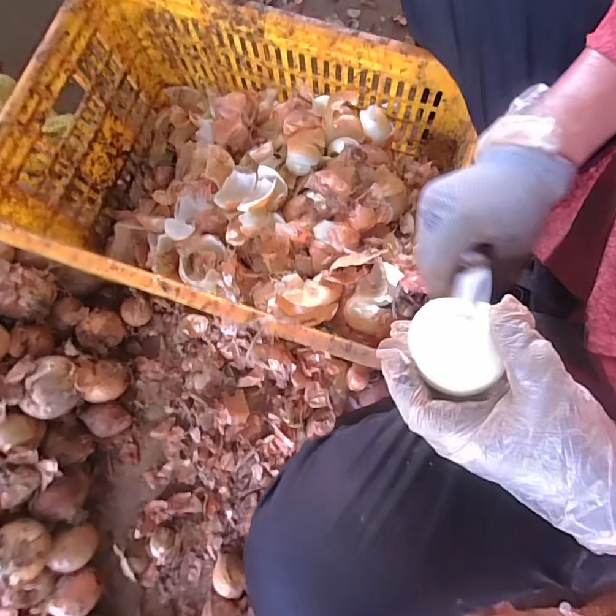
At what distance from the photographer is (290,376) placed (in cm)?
62.2

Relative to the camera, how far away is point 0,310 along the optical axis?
1.949ft

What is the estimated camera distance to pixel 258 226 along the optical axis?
469 mm

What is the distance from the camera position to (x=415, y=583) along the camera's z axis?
293 millimetres

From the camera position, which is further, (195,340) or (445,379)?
(195,340)

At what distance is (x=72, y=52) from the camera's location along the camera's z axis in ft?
1.591

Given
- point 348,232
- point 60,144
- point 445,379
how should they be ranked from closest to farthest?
point 445,379 < point 348,232 < point 60,144

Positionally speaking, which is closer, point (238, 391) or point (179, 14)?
point (179, 14)

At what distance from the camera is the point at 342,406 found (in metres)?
0.594

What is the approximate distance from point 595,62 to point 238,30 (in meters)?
0.406

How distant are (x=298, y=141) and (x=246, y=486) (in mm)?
498

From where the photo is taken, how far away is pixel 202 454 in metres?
0.637

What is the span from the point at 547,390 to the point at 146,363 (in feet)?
2.027

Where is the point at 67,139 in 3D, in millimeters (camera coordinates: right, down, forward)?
(-315, -225, 549)

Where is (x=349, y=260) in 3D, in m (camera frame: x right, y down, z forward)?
(0.044, -0.051, 0.417)

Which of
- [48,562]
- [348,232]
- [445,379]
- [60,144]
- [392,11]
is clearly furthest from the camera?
[392,11]

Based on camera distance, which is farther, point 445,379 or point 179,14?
point 179,14

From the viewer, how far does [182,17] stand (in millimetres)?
503

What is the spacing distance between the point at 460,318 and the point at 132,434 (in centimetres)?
58.7

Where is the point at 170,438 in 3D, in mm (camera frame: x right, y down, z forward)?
(-209, 199, 667)

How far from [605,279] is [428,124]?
0.340 meters

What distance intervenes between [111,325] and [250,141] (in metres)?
0.356

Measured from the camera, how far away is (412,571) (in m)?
0.296
